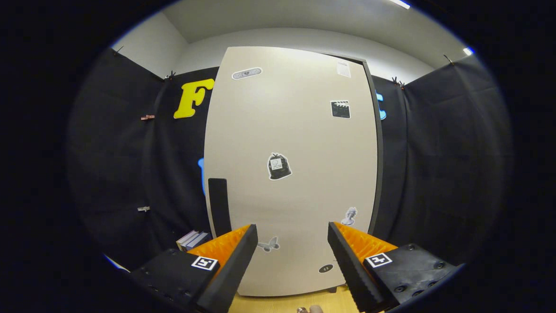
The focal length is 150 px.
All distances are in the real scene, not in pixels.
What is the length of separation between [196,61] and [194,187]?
94.6cm

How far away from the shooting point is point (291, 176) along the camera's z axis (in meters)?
0.245

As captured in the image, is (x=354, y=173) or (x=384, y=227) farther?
(x=384, y=227)

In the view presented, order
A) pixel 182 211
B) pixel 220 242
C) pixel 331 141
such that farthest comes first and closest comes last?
1. pixel 182 211
2. pixel 331 141
3. pixel 220 242

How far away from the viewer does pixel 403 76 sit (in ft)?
2.625

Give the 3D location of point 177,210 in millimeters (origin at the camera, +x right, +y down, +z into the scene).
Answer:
(-558, 325, 670)

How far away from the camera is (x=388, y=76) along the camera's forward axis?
2.679 feet

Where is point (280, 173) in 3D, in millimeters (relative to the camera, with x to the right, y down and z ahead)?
(4, 31, 243)

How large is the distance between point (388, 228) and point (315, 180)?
40.14 inches

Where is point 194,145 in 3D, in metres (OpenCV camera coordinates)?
(-0.416, -0.066, 0.690)

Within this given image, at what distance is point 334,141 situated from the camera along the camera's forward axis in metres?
0.262

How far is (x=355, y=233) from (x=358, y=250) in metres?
0.029

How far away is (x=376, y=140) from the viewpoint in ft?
0.904

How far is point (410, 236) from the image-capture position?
0.589 m

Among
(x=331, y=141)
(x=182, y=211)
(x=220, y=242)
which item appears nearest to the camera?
(x=220, y=242)

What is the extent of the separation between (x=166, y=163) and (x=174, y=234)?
18.92 inches

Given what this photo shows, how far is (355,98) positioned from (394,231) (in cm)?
110.6

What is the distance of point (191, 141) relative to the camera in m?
0.691

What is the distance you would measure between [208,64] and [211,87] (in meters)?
0.290

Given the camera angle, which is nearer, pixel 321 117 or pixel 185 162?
pixel 321 117

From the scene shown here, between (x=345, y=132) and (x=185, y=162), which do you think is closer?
(x=345, y=132)

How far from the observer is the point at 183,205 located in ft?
2.196

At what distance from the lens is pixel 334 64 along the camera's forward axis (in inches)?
10.94
